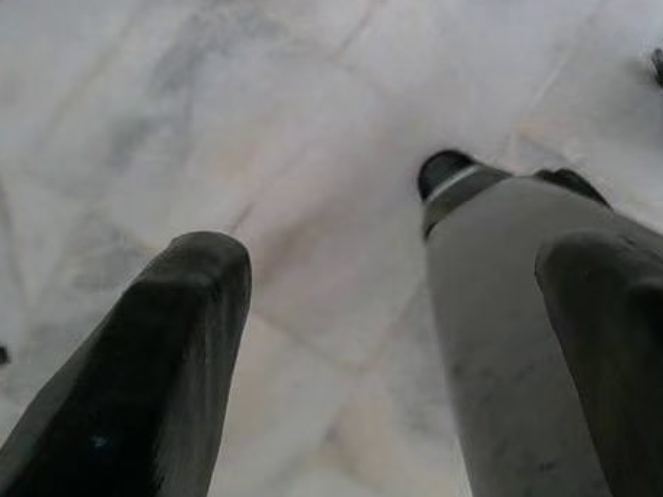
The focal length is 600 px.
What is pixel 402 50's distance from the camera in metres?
0.575

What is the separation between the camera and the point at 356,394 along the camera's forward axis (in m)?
0.657

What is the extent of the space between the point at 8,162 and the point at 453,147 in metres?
0.479

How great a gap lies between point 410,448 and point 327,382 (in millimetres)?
118

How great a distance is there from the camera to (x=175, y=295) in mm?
74

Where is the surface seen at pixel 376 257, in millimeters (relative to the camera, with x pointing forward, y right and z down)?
(623, 48, 9)

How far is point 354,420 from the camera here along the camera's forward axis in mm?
664

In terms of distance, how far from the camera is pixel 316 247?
24.78 inches

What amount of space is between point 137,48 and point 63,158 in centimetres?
14.4

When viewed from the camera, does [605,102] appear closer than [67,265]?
Yes

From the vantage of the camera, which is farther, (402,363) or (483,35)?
(402,363)

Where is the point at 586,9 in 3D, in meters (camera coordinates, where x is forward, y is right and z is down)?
(0.545, 0.244, -0.228)

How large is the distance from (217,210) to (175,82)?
0.454ft

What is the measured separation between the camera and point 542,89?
56.5 cm

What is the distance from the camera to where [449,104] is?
0.580 metres

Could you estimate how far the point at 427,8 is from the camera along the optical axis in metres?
0.563

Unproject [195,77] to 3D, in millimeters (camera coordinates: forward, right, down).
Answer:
(606, -138, -174)

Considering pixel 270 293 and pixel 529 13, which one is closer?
pixel 529 13

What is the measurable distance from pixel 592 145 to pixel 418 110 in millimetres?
175

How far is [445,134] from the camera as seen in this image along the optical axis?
0.587 metres

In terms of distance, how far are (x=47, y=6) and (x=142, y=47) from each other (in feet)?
0.352
